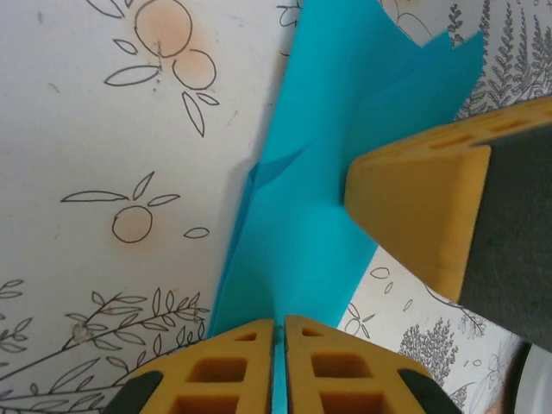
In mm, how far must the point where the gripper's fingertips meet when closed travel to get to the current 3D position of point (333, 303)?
22

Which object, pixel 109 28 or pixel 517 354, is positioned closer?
pixel 109 28

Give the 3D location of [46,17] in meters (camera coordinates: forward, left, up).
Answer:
(0.060, 0.041, 0.034)

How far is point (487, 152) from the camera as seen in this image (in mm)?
66

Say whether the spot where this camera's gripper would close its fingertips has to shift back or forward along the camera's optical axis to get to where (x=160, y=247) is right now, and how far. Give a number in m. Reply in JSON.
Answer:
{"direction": "back", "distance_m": 0.017}

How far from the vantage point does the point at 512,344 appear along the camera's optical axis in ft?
0.620

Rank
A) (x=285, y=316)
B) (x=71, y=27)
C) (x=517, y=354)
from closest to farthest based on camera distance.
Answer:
(x=71, y=27), (x=285, y=316), (x=517, y=354)

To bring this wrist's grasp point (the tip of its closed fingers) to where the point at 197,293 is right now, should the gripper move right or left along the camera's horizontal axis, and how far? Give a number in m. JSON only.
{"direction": "left", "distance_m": 0.020}

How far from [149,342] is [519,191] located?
0.279 ft

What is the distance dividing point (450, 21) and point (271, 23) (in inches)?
3.07

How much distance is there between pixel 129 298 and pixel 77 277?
0.012m

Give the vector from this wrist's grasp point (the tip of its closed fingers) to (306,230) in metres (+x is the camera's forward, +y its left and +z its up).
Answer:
(0.003, -0.008, 0.028)

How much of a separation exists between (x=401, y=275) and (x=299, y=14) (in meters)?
0.094

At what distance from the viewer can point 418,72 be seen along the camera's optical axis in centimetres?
11.4

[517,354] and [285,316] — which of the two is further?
[517,354]

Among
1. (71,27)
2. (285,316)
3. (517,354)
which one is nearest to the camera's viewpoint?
(71,27)

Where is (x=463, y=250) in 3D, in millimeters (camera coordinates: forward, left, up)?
(73, -41, -9)

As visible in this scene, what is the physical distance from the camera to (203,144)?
0.079 metres

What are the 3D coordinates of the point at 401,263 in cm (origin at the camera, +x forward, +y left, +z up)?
(8.5, -3.2, -1.4)

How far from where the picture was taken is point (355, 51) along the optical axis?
0.097 metres

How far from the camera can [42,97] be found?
6.2 cm

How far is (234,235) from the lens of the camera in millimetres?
86

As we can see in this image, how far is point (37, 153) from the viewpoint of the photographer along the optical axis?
0.204ft

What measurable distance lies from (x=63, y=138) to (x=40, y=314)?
0.035m

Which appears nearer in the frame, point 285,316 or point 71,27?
point 71,27

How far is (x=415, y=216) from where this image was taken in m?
0.079
